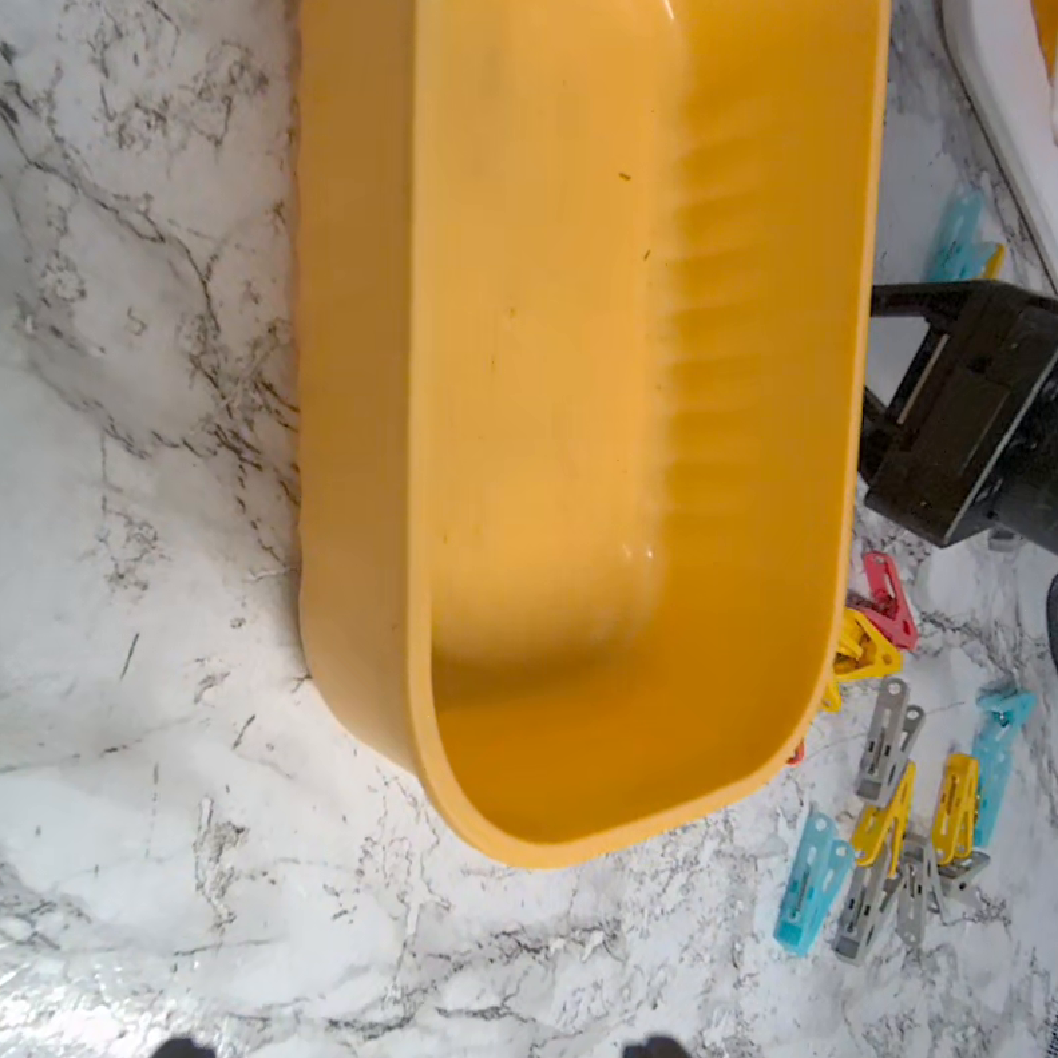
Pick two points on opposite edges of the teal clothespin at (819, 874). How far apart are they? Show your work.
Actual size ≈ 5.7 cm
Edge pixels: (796, 953), (835, 824)
Size in pixels = √((835 − 796)² + (953 − 824)²) = 135 px
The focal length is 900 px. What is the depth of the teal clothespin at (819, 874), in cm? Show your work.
Distance from the camera = focal length × actual size / size in pixels = 900 × 5.7 / 135 = 38.0 cm
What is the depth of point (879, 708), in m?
0.423
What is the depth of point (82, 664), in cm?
19.1
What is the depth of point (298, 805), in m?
0.229
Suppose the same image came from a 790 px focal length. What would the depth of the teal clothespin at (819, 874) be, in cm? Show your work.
Distance from the camera = focal length × actual size / size in pixels = 790 × 5.7 / 135 = 33.4 cm
